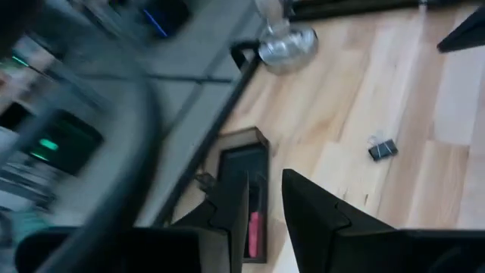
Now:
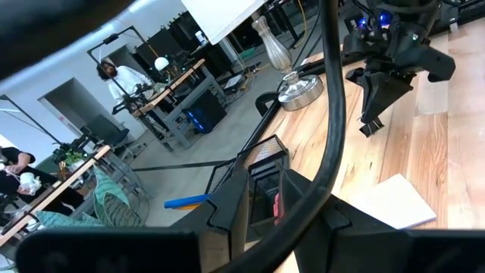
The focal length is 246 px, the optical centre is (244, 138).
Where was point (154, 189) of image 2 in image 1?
[112, 102]
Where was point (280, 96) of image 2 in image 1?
[261, 48]
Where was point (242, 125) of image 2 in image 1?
[209, 34]
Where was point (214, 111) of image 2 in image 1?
[177, 13]
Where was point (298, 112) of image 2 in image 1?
[283, 80]
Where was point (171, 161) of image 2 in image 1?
[129, 69]
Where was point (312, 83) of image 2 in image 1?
[306, 41]
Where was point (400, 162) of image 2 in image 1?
[401, 207]
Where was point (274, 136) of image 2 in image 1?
[253, 129]
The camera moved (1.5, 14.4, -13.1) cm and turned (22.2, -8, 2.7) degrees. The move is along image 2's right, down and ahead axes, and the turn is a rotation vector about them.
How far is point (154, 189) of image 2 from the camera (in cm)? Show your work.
In image 1: (112, 102)
Lens distortion: small
With the camera's turn undone = (112, 102) rotated by (-22.2, 8, -2.7) degrees = (152, 203)
Parallax in y = 203 - 189 = 14 px
Pixels from centre = 203 - 138 = 65 px
Depth = (focal length × move down - pixels from centre × move ahead) / parallax = (246 × 14.4 - 65 × (-13.1)) / 14 = (3542.4 - (-851.5)) / 14 = 4393.9 / 14 = 313.8 cm
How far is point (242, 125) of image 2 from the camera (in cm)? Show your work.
In image 1: (209, 34)
Lens distortion: small
With the camera's turn undone = (209, 34) rotated by (-22.2, 8, -2.7) degrees = (243, 136)
Parallax in y = 136 - 125 = 11 px
Pixels from centre = 136 - 138 = -2 px
Depth = (focal length × move down - pixels from centre × move ahead) / parallax = (246 × 14.4 - (-2) × (-13.1)) / 11 = (3542.4 - 26.2) / 11 = 3516.2 / 11 = 319.7 cm
